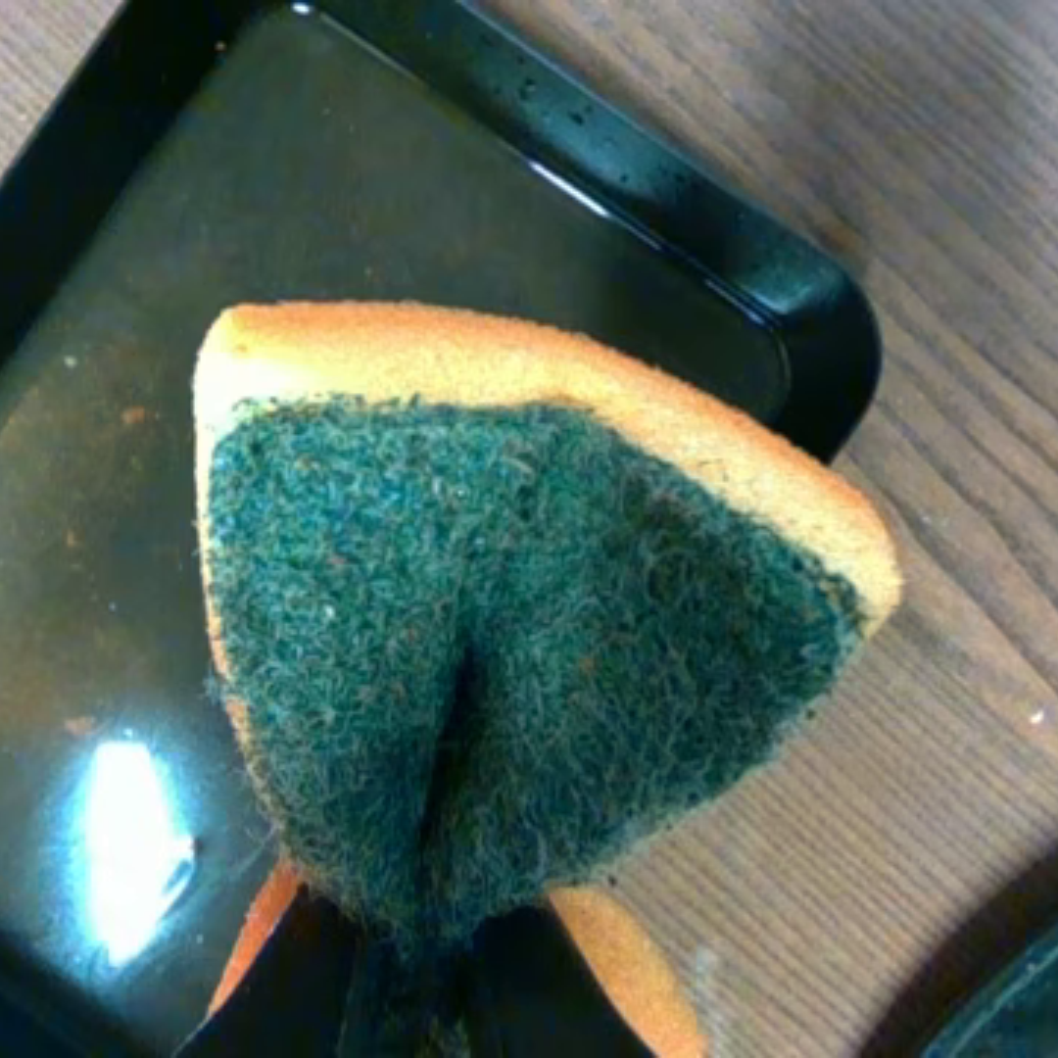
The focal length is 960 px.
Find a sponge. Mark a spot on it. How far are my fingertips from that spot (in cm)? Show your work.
Where the fingertips would meet: pixel (411, 868), depth ~ 9.5 cm
Sponge: pixel (548, 577), depth ~ 7.3 cm
Forward = object depth - fingertip depth = 7.3 - 9.5 = -2.2 cm
Right of the fingertips ~ 1.1 cm
Down from the fingertips ~ -3.0 cm
Total distance = sqrt(forward**2 + right**2 + down**2) = sqrt((-2.2)**2 + 1.1**2 + (-3.0)**2) = 3.9 cm
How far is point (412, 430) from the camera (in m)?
0.068
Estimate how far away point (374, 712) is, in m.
0.073
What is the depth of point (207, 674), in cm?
25.4
